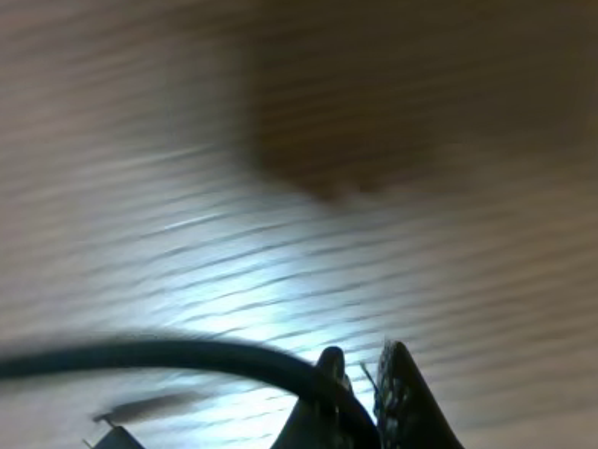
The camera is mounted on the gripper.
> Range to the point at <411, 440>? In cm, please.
about 6.3 cm
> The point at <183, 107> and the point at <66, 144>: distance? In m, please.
about 0.032 m
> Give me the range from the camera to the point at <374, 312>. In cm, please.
about 14.4 cm
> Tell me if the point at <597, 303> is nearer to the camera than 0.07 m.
no
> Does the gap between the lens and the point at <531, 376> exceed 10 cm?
yes
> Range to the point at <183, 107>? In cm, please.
about 13.2 cm
